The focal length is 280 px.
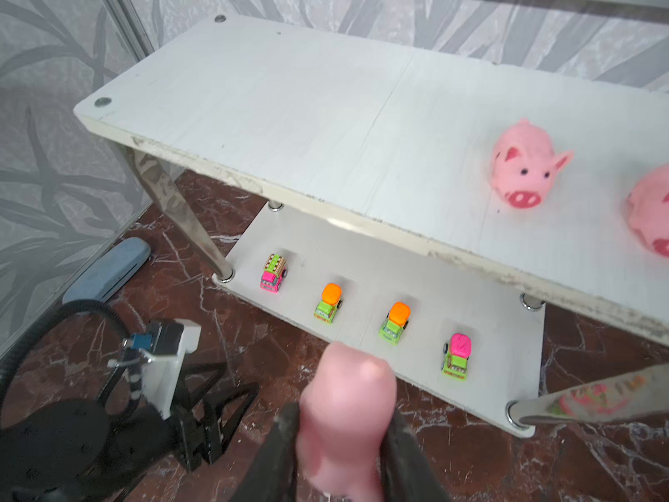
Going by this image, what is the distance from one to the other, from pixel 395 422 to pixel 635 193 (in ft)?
0.61

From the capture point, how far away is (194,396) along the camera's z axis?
370 millimetres

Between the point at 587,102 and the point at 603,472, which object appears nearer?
the point at 587,102

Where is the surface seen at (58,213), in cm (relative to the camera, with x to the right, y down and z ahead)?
(-55.4, -7.1, 56.9)

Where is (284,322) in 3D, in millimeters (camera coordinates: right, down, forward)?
(-89, 118, 498)

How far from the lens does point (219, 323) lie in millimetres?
501

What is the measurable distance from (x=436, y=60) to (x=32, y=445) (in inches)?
16.68

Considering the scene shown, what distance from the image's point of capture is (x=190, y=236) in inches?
14.67

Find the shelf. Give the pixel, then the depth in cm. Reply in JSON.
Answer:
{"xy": [292, 108], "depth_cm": 22.5}

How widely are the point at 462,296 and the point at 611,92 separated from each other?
28.6cm

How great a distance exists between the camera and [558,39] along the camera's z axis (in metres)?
0.34

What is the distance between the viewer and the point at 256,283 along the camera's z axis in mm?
466

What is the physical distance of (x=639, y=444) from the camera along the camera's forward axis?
38.8cm

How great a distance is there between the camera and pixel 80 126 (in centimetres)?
55.7

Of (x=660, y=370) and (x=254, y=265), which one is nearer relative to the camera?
(x=660, y=370)

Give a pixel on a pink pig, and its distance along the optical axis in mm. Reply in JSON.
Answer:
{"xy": [348, 373], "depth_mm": 79}

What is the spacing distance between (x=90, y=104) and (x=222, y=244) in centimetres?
37.0

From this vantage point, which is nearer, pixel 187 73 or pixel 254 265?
pixel 187 73

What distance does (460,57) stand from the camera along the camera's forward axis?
0.843ft
